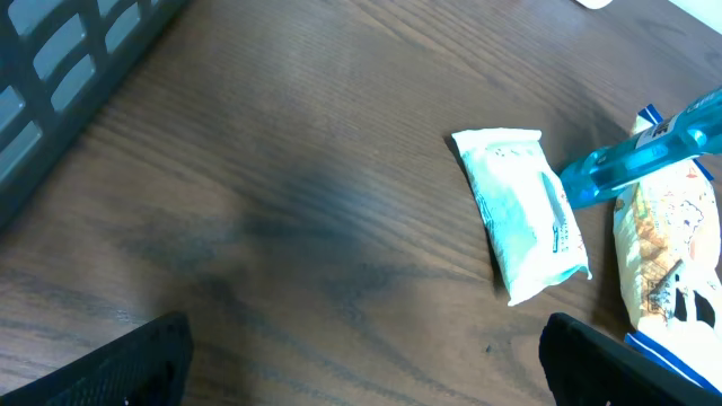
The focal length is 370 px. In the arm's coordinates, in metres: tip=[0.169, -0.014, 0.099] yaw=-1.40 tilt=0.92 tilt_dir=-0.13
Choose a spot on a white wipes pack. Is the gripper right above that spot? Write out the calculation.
White wipes pack: at (517, 190)
Going straight down, the gripper lands at: (284, 345)
Gap right in the picture ≈ 0.138 m
Gap up in the picture ≈ 0.099 m
Picture right, in the arm's axes = (cos(yaw), sin(yaw)) = (cos(-1.40), sin(-1.40)) = (0.170, -0.985)
Picture up, in the arm's axes = (-sin(yaw), cos(yaw)) = (0.985, 0.170)
Move = gap right × picture right + gap up × picture up = 0.138 × (0.170, -0.985) + 0.099 × (0.985, 0.170) = (0.121, -0.119) m
Target = tip + move = (0.169, -0.014) + (0.121, -0.119) = (0.290, -0.133) m
Distance to move = √(0.121² + (-0.119)²) = 0.170 m
Lined up (within 0.02 m)? 0.170 ≥ 0.02, so no
